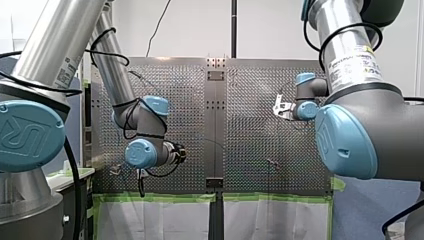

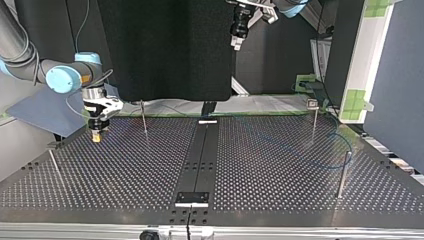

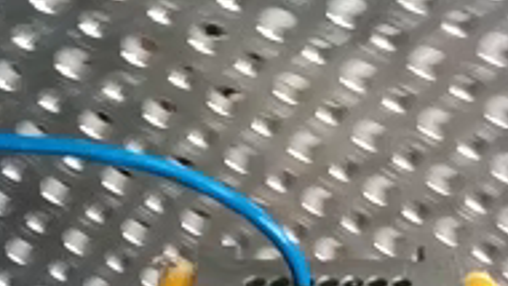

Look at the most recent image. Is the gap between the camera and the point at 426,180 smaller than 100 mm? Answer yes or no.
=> no
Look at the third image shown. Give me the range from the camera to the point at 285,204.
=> about 253 mm
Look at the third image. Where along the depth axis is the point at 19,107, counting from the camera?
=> about 247 mm
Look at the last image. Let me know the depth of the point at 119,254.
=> about 270 mm
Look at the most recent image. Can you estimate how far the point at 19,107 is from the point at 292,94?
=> about 81 mm
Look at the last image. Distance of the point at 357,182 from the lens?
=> about 247 mm
